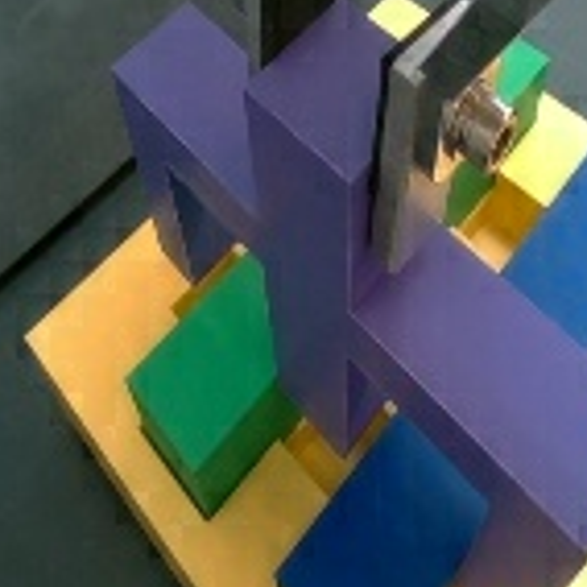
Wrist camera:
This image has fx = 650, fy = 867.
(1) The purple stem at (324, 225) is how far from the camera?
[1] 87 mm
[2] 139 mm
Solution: [2]
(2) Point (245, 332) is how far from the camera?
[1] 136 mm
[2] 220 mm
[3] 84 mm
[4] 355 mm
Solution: [2]
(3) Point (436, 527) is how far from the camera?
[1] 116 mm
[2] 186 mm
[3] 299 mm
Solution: [2]
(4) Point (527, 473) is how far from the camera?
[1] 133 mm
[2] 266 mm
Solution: [1]
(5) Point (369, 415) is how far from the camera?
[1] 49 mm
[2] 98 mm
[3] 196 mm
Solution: [3]
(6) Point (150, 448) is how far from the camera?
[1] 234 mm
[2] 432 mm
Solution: [1]
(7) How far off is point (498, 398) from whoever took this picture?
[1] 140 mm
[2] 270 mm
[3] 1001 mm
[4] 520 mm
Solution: [1]
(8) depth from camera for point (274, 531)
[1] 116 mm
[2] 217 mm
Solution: [2]
